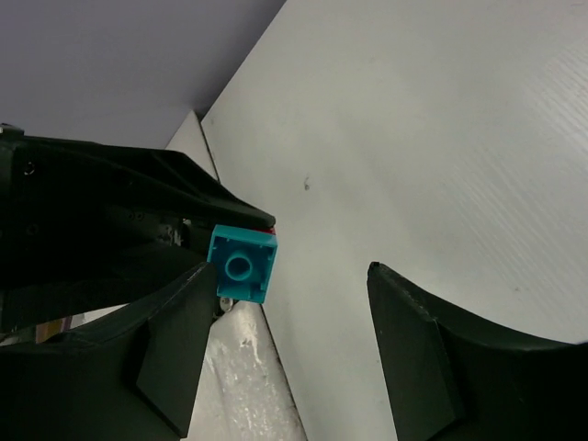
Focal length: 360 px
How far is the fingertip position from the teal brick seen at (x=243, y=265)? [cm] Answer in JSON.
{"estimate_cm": 3.7}
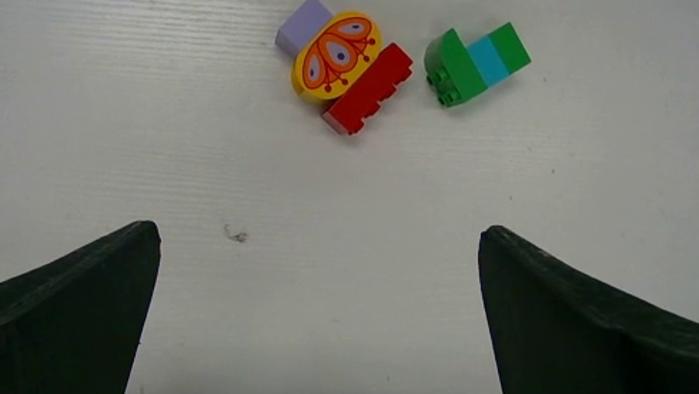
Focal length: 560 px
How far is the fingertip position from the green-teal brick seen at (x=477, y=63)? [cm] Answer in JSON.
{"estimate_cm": 25.7}
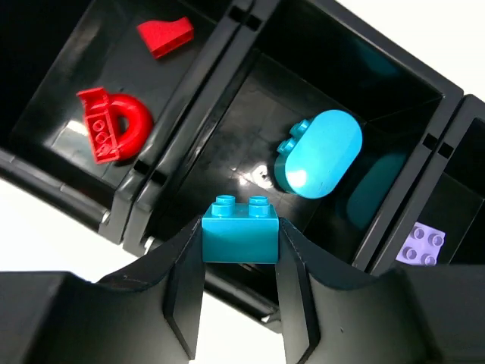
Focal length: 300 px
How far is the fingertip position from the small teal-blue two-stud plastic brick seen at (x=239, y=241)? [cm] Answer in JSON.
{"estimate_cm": 2.4}
